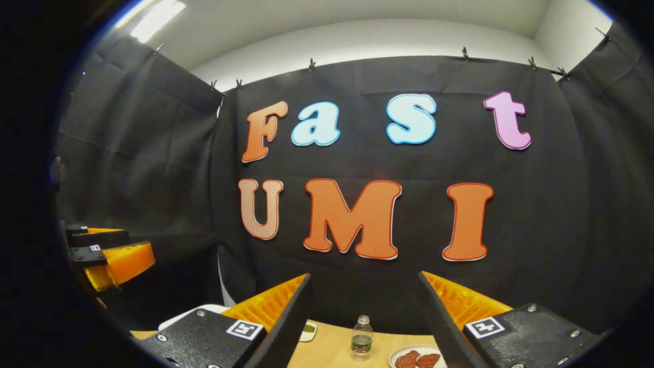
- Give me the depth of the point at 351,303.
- 67.4 cm
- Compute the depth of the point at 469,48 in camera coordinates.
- 66.9 cm
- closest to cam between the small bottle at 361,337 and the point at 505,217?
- the small bottle at 361,337
